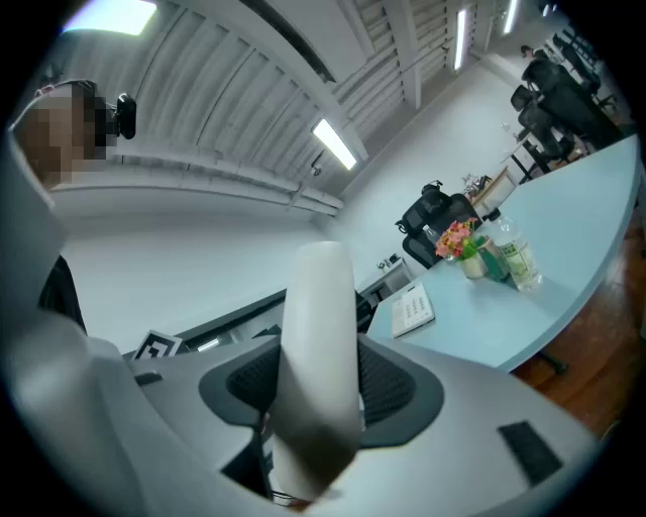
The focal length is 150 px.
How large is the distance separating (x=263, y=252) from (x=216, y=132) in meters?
1.60

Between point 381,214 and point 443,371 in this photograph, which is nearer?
point 443,371

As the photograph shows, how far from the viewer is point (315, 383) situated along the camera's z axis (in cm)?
7.5

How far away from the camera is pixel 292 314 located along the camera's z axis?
10.0 cm

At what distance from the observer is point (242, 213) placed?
2233mm

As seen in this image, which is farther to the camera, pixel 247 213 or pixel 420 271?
pixel 420 271

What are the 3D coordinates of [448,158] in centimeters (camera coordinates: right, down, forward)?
(240.2, -192.4, 211.8)

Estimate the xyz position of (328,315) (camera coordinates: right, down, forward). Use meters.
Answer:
(0.003, 0.037, 0.096)

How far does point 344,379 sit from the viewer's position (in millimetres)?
78

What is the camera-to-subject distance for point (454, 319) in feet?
1.10

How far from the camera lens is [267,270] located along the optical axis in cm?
184.4

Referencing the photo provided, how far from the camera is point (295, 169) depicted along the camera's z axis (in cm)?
244.6

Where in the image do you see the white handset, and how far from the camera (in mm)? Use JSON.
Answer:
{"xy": [318, 304], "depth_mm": 98}

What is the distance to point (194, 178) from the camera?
3.462 ft

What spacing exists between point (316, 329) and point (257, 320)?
1.84m

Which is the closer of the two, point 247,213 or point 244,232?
point 244,232

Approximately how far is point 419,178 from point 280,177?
2.61 meters

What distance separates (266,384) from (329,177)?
147.42 inches
